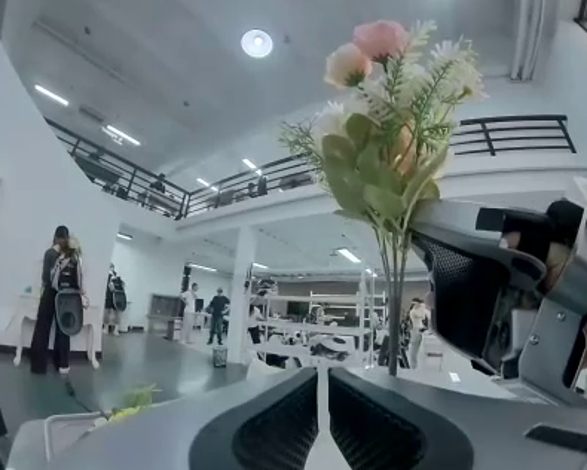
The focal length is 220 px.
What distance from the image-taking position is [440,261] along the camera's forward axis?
0.151 meters

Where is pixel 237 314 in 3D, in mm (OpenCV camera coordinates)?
(-874, 1190, 3244)

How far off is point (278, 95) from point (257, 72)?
1.997ft

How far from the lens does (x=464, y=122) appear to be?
2597 mm

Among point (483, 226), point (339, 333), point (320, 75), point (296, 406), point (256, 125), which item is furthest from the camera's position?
point (256, 125)

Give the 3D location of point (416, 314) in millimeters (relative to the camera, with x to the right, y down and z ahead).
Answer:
(2739, 1750, 4331)

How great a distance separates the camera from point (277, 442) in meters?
0.062

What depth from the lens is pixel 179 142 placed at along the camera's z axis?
5.232 metres

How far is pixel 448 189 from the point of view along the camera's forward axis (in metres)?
2.360

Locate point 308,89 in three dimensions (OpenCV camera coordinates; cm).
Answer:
(23.3, -280.8, 400.5)

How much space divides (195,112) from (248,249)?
348.4 cm

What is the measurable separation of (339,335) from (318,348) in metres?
0.325

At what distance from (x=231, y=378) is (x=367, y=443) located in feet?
9.474

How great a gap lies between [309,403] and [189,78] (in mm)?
5495

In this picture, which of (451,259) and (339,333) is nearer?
(451,259)

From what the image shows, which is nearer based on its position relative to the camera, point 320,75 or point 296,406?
point 296,406

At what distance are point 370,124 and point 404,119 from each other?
27 mm

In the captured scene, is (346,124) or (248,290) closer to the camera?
(346,124)

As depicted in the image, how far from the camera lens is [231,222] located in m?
4.038

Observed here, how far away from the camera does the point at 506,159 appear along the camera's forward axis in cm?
201.4

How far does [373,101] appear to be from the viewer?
155 mm

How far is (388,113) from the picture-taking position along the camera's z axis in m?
0.151

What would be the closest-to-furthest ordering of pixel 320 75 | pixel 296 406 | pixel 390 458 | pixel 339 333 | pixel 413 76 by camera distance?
1. pixel 390 458
2. pixel 296 406
3. pixel 413 76
4. pixel 339 333
5. pixel 320 75
